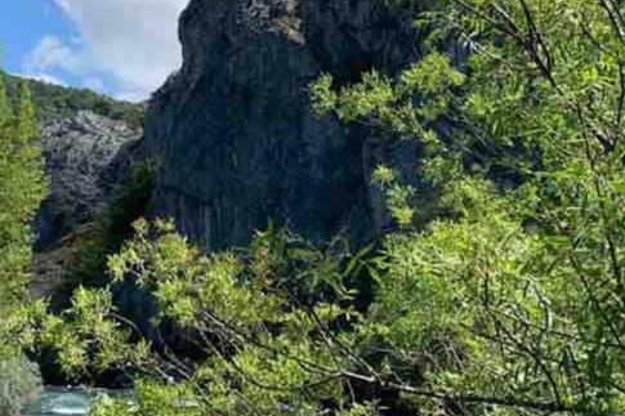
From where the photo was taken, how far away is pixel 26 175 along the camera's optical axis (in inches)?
1068

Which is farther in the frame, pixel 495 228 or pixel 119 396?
pixel 119 396

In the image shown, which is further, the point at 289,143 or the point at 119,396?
the point at 289,143

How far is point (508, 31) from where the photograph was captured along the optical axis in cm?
267

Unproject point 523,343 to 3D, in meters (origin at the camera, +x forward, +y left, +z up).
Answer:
(2.80, -0.63, -0.40)

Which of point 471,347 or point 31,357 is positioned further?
point 31,357

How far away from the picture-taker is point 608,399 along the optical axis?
220 centimetres

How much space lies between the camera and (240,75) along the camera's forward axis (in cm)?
5600

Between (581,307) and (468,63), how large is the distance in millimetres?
1362

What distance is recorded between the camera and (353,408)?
15.7ft

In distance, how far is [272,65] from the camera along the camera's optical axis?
2129 inches

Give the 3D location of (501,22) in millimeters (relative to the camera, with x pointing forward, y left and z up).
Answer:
(2674, -563, 561)

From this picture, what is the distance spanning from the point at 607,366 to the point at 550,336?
0.87 meters

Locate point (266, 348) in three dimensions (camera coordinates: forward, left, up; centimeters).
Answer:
(403, 22, -63)

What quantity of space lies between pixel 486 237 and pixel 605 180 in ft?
2.76

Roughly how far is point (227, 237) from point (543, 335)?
55.9 metres

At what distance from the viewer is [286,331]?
4.65 meters

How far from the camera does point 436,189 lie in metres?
11.9

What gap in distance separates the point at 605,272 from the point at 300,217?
161ft

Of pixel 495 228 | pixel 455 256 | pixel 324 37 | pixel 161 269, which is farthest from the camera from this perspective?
pixel 324 37

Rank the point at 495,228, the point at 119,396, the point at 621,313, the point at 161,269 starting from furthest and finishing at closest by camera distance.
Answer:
the point at 119,396
the point at 161,269
the point at 495,228
the point at 621,313

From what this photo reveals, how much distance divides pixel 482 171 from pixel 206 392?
2.02m

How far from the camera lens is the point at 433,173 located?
563 centimetres
